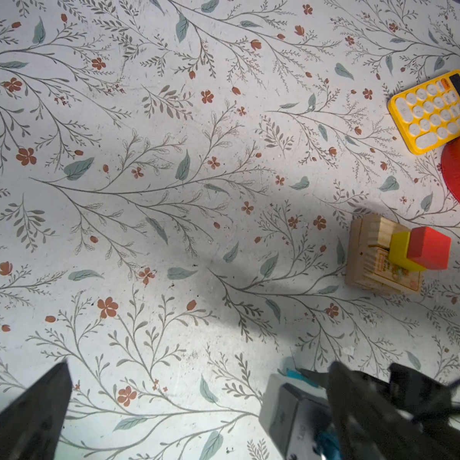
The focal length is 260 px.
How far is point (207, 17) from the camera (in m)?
0.335
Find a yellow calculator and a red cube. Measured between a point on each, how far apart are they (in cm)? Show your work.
Yellow calculator: at (436, 110), depth ≈ 36.7 cm
Red cube: at (429, 250), depth ≈ 24.4 cm
Offset across the image ≈ 21.3 cm
Depth offset = 36.7 - 24.4 = 12.3 cm
Straight-line distance = sqrt(offset across the image^2 + depth offset^2) = sqrt(21.3^2 + 12.3^2) = 24.6 cm
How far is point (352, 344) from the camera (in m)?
0.294
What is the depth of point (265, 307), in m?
0.282
